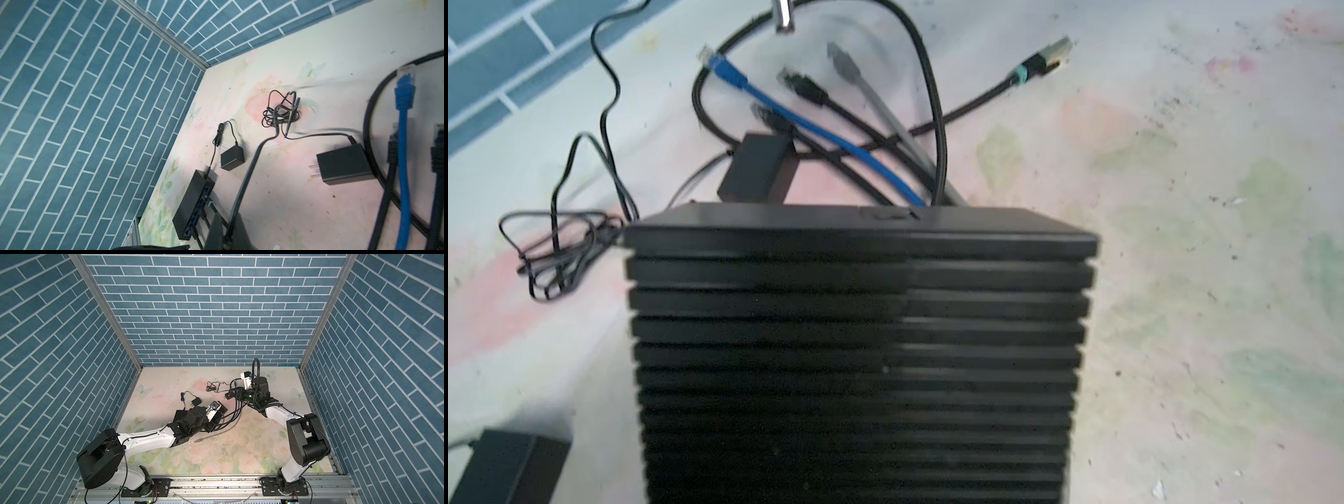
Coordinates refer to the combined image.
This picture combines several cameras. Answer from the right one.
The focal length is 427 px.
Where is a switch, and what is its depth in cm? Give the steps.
Pixel: (857, 359)
Edge pixels: (637, 399), (1075, 399)
Apparent size = 1075 − 637 = 438 px
Physical size ≈ 6.1 cm
Depth = focal length × physical size / apparent size = 427 × 6.1 / 438 = 5.9 cm
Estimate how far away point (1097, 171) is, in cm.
25.4
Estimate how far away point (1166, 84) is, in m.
0.276
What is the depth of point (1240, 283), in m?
0.209
